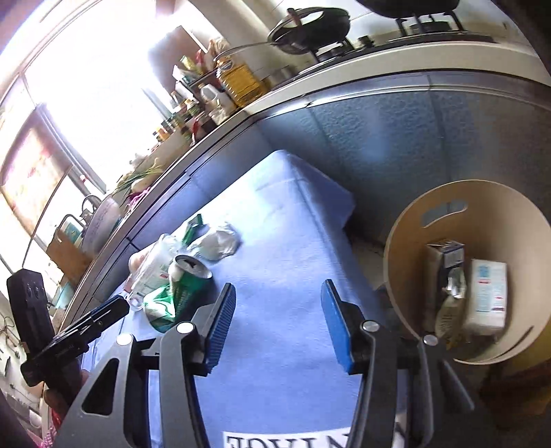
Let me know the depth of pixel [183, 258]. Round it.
10 in
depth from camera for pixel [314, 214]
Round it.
9 in
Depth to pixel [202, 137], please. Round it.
43 in
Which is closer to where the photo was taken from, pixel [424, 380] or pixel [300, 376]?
Pixel [424, 380]
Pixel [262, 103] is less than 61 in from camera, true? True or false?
True
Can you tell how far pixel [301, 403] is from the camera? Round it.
5 in
